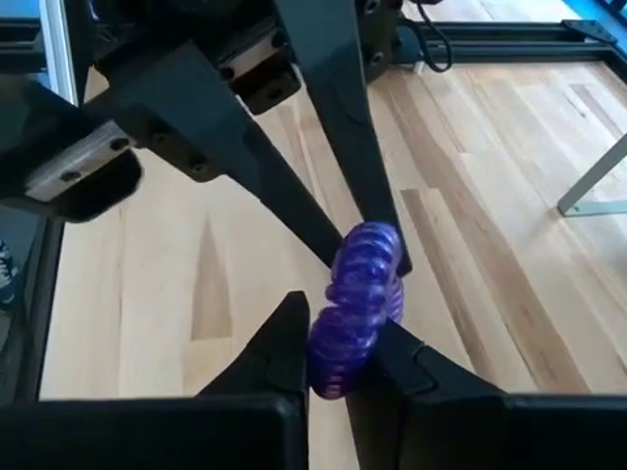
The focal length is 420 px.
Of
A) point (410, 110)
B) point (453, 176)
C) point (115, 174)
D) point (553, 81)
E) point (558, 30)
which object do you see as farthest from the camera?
point (558, 30)

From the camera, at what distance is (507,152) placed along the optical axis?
0.489 m

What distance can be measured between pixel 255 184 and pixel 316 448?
0.767 ft

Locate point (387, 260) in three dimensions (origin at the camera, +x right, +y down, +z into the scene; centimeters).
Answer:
(1.6, 0.6, 9.4)

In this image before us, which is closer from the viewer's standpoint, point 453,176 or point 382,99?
point 453,176

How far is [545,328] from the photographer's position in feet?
1.189

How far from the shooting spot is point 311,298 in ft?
1.125

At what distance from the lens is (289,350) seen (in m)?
0.072

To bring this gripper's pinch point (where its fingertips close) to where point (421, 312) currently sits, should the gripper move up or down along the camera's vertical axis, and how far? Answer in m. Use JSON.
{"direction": "down", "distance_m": 0.046}

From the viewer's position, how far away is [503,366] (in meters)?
0.336

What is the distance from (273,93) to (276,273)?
8.53 inches

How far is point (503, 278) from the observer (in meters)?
0.385

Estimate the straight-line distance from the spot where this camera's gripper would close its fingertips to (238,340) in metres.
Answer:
0.220

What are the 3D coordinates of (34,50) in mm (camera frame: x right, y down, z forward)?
(-303, -201, 436)

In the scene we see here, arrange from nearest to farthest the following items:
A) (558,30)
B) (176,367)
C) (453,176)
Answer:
(176,367) → (453,176) → (558,30)

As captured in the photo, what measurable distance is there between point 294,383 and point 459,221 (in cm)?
38.6

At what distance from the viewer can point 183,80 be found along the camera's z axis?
0.098 meters

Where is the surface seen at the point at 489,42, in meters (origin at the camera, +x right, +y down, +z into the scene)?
(0.246, -0.271, 0.600)

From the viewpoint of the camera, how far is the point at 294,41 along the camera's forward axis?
0.319 ft

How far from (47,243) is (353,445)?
0.927 ft

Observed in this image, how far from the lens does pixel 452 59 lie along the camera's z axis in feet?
1.880

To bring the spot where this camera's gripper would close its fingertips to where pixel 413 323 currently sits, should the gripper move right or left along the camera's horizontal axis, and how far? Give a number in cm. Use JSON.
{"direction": "right", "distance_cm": 7.6}

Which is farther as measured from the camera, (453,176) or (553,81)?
(553,81)

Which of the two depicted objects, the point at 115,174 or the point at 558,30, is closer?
the point at 115,174

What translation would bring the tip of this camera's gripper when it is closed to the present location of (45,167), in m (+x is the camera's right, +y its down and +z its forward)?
(-0.088, -0.039, 0.015)

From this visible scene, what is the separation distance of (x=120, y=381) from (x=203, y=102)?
24.9 centimetres

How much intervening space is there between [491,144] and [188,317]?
38.6 cm
